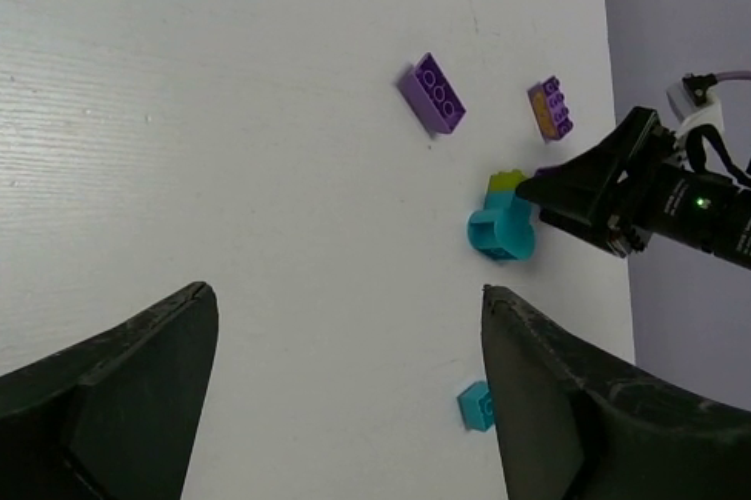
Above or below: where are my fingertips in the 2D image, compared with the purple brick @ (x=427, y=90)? Below
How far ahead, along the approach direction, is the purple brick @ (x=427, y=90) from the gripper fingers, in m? 0.327 meters
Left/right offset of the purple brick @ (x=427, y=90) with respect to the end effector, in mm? Right by 51 millimeters
